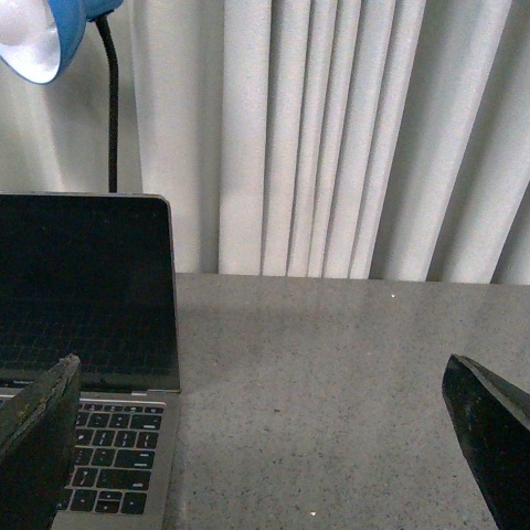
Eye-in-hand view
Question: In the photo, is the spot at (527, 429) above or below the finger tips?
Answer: below

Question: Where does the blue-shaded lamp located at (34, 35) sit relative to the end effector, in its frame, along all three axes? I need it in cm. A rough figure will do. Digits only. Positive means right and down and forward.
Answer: [-16, -6, 33]

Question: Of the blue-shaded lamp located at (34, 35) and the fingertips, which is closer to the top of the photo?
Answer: the blue-shaded lamp located at (34, 35)

